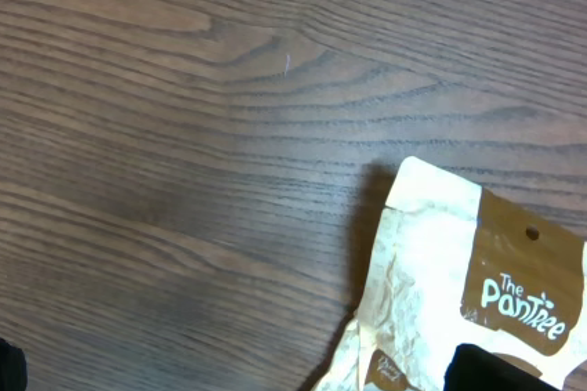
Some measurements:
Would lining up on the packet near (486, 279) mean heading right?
Yes
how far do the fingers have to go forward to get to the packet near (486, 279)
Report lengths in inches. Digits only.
3.9
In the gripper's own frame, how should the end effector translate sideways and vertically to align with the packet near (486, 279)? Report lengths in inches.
right by 4.7, down by 1.9
